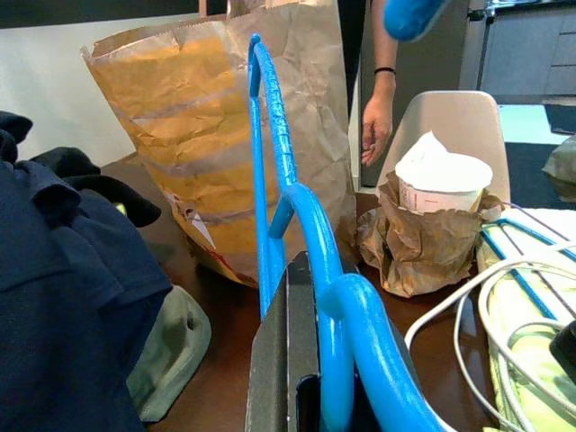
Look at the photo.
The spot at pixel x=319, y=336 appears at a camera distance of 7 centimetres.
The camera is separated from the spot at pixel x=326, y=43 by 33 centimetres.
With the spot at pixel x=303, y=303 set to zero depth, the spot at pixel x=416, y=222 sits at 25 centimetres.
Looking through the camera, the spot at pixel x=338, y=220 is about 35 centimetres away.
The distance from the camera to the spot at pixel x=547, y=311 is 28 centimetres.
Measured in 3D, the distance from the spot at pixel x=416, y=222 to the spot at pixel x=319, y=336 is 28 centimetres.
The camera sees the spot at pixel x=54, y=219 at a depth of 28 centimetres.
